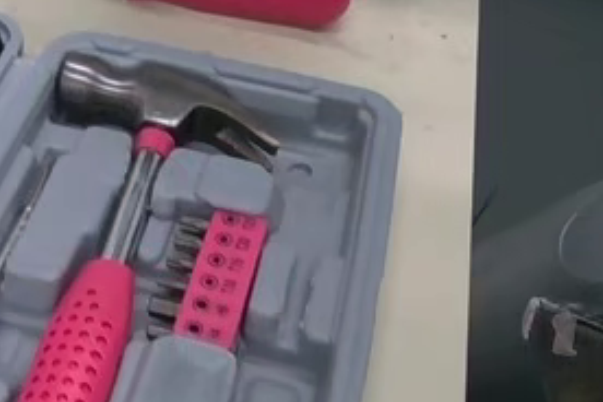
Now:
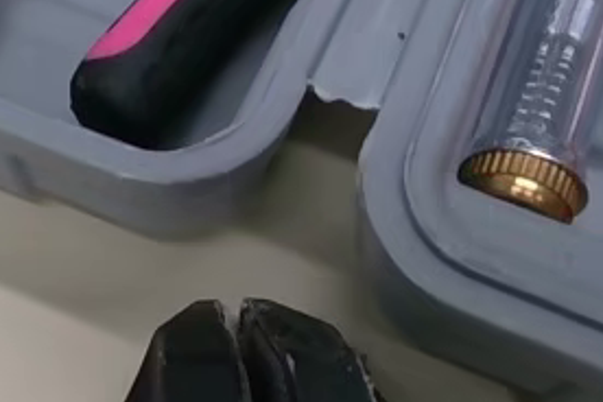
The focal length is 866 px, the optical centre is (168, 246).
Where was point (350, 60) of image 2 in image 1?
out of view
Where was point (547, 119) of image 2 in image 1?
out of view
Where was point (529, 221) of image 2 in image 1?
out of view
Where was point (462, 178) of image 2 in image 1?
out of view
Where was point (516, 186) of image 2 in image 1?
out of view
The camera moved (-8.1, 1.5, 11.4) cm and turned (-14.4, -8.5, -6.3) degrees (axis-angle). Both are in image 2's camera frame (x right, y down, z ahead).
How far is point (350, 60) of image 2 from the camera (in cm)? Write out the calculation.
Same point in image 1: out of view, so can't triangulate
Depth by eye ≈ 9.7 cm
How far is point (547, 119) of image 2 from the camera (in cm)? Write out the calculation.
Same point in image 1: out of view, so can't triangulate
Depth by eye ≈ 9.8 cm
